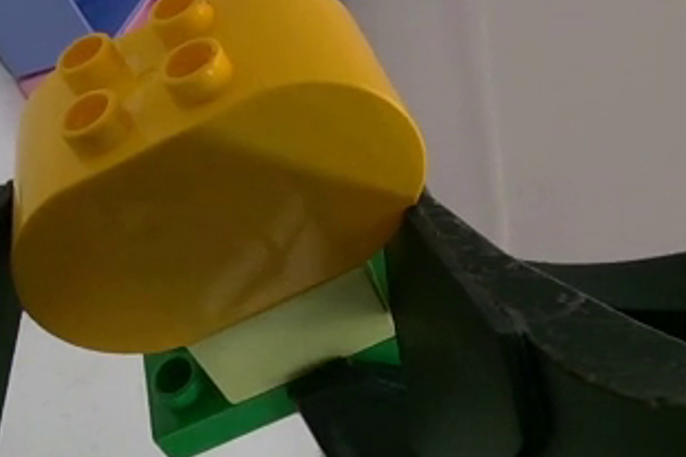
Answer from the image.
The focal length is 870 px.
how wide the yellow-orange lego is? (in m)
~0.058 m.

